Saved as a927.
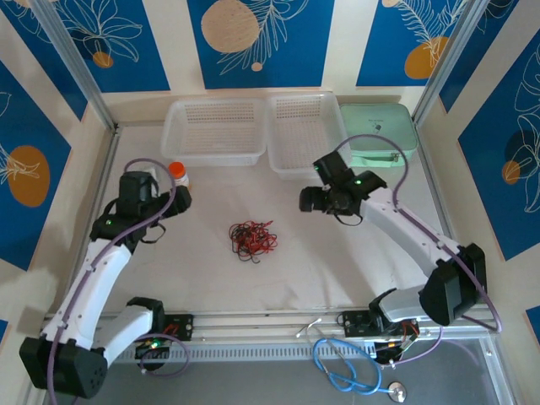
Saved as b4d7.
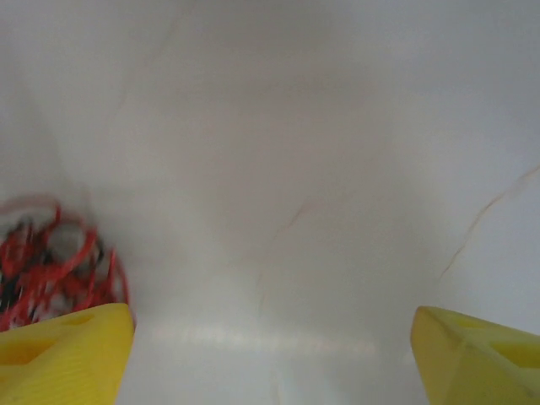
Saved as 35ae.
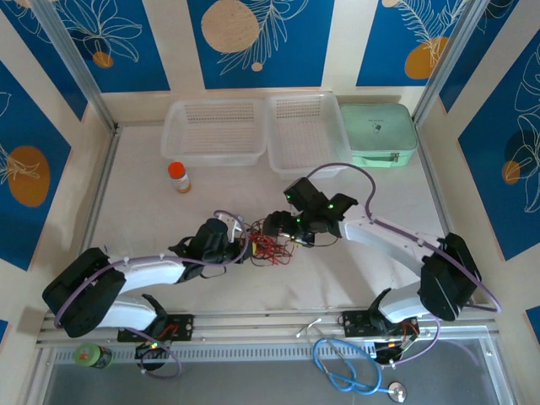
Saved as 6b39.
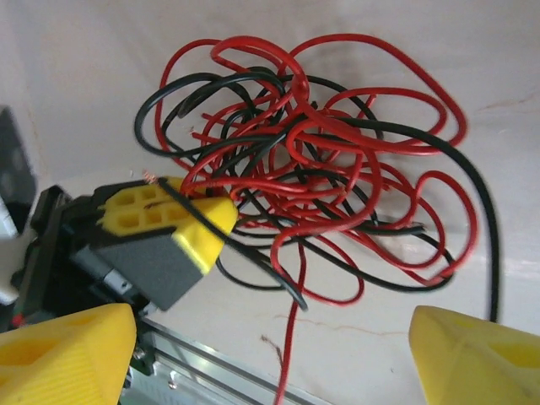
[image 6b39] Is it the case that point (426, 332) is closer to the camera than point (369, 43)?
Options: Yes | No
Yes
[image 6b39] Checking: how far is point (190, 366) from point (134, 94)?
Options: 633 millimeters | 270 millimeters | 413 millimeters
270 millimeters
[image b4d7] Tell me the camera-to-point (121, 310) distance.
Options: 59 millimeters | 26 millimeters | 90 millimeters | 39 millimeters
90 millimeters
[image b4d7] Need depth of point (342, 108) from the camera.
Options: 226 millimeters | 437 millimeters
226 millimeters
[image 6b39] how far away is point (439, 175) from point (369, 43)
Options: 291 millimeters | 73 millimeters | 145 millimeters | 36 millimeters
73 millimeters
